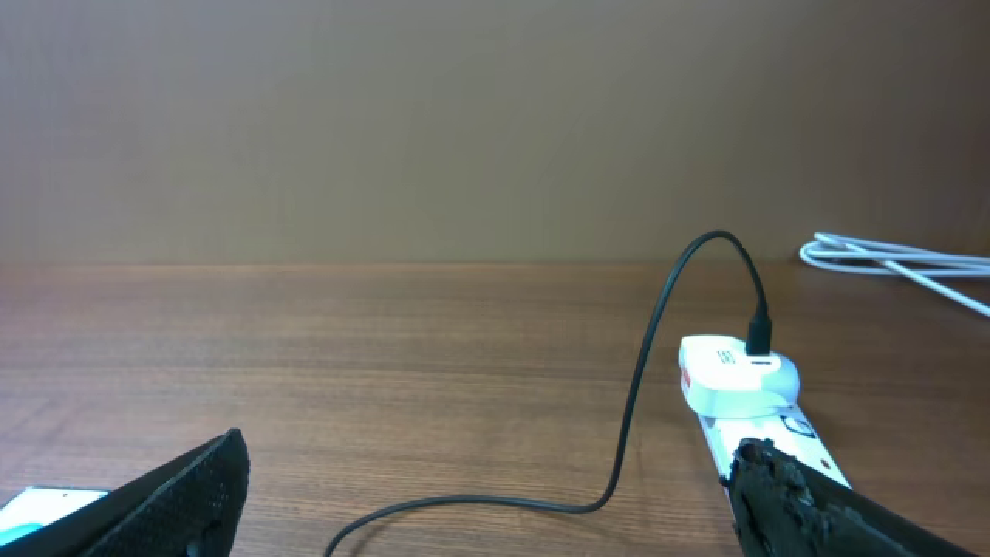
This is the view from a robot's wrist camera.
[request] Please give the horizontal and the vertical move that line up the jaws with the phone @ 39,505. I need it in m. Return JSON. Use signs: + is right and down.
[reply] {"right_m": -0.287, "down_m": 0.191}
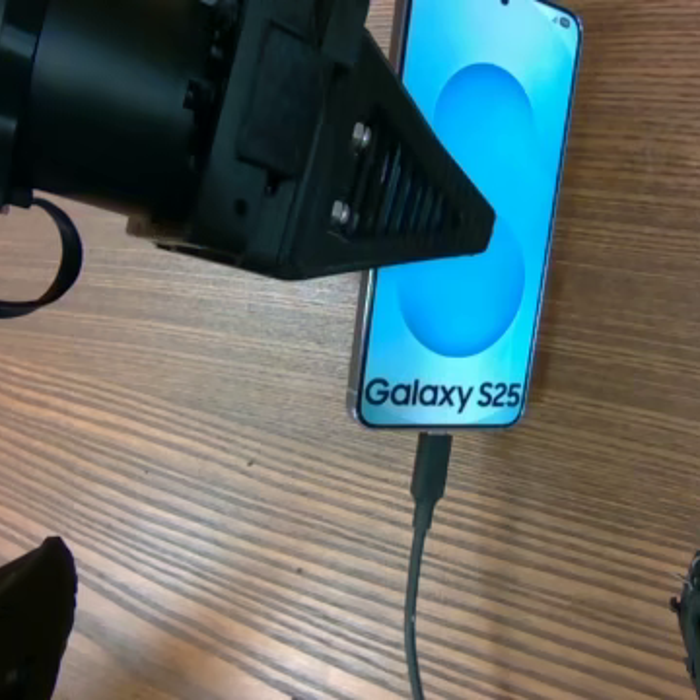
[request] Please give the horizontal and the vertical move that line up the jaws with the phone. I need it in m. Return JSON. Positive means right and down.
[reply] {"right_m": 0.034, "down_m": -0.074}
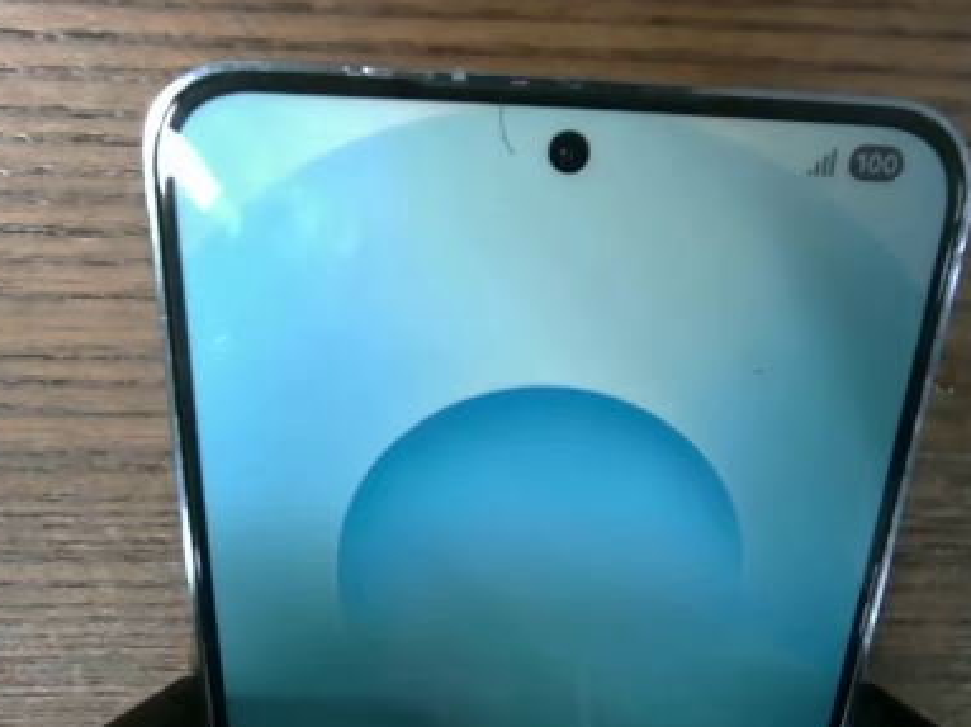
[request] Please give the horizontal and the vertical move that line up the jaws with the phone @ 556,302. I need it in m. Return JSON. Count right and down as positive.
[reply] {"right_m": 0.003, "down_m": -0.051}
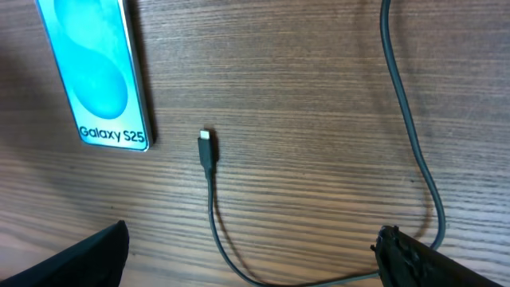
[request] Please give the horizontal and the vertical move that line up the jaws with the phone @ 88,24. I need it in m. Return JSON. Count right and down as positive.
[reply] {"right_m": -0.113, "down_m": -0.072}
